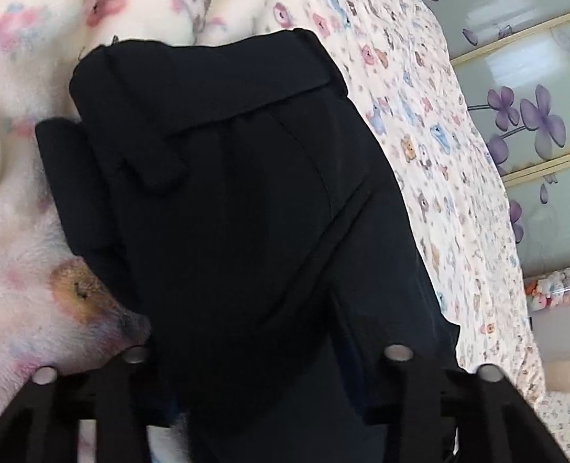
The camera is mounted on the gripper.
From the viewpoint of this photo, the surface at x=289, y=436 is 11.3 centimeters away.
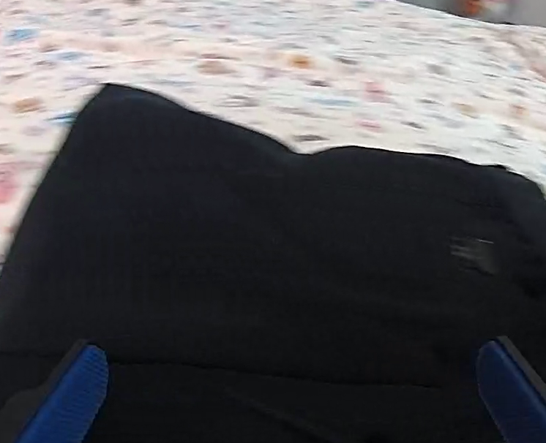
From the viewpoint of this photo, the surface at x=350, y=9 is 104.1 centimeters away.
